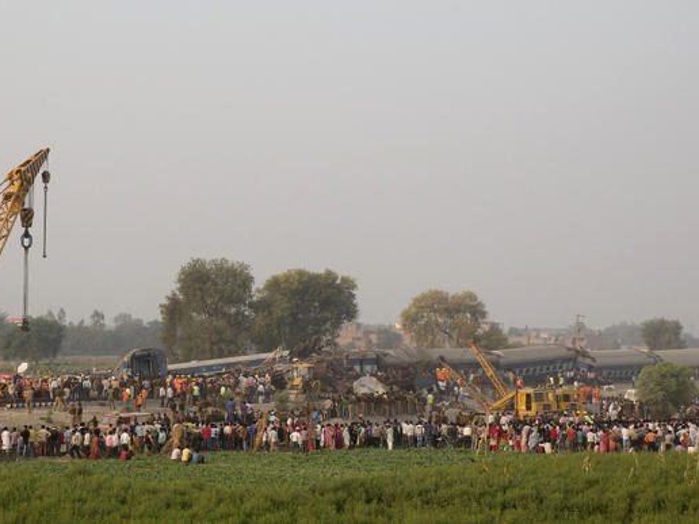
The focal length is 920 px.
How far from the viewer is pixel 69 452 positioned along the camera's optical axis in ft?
100

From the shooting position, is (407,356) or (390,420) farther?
(407,356)

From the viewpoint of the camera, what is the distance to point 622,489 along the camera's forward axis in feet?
76.8

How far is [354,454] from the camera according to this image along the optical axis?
33.0m

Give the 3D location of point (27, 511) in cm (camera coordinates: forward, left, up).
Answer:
(1884, 679, -528)

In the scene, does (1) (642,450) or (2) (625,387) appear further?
(2) (625,387)

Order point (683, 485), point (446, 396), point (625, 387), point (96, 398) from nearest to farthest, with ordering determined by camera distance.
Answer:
point (683, 485) → point (96, 398) → point (446, 396) → point (625, 387)

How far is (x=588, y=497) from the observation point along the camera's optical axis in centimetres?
2272

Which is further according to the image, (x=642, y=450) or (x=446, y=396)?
(x=446, y=396)

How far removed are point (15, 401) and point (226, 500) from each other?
1063 inches

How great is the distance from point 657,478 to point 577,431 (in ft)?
35.2

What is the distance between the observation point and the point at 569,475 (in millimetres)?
25000

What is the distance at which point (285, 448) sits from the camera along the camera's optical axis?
3439 centimetres

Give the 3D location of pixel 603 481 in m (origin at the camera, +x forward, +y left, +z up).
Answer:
(24.41, -6.52, -5.68)

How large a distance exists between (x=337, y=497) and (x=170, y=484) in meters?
4.15

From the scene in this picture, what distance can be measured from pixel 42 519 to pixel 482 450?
1944cm

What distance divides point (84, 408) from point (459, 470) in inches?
986

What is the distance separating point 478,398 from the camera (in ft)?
186

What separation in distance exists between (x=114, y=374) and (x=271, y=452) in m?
34.8

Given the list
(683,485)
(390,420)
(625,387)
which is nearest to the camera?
(683,485)

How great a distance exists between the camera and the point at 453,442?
3614 cm

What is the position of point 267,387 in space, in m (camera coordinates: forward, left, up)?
(55.00, 4.96, -7.59)

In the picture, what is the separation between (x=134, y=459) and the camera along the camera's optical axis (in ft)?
97.8
